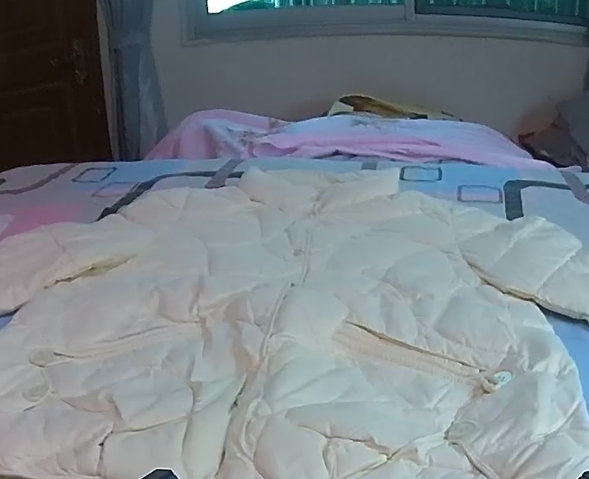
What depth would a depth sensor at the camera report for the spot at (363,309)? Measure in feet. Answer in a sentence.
The camera sees the spot at (363,309) at a depth of 1.8 ft.
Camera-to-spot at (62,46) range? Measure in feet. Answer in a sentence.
Measured from the camera, the spot at (62,46) is 7.7 ft away.
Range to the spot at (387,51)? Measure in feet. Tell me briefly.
The depth at the spot at (387,51) is 7.4 ft.
